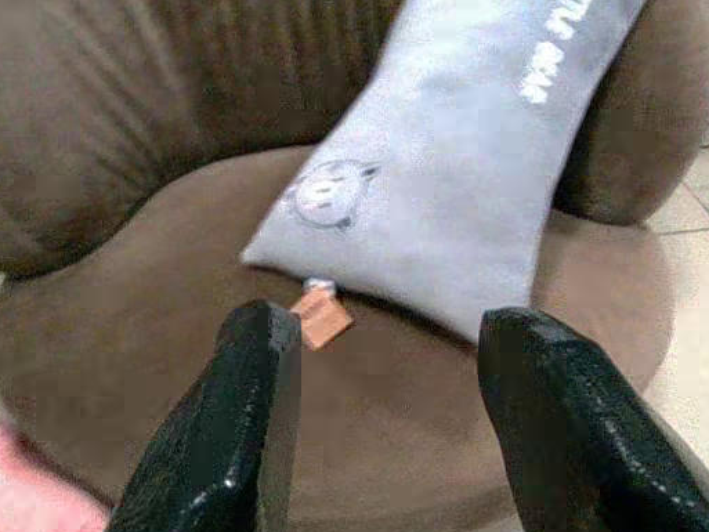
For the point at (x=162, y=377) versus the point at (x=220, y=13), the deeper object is the point at (x=220, y=13).
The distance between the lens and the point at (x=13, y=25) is 22.3 inches.
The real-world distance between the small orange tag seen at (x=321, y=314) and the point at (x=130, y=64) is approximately 15.3 inches.
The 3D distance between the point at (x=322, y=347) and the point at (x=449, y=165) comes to 7.8 inches.
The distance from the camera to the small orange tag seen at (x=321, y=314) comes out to 20.4 inches.
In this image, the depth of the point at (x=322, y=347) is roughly 20.2 inches.
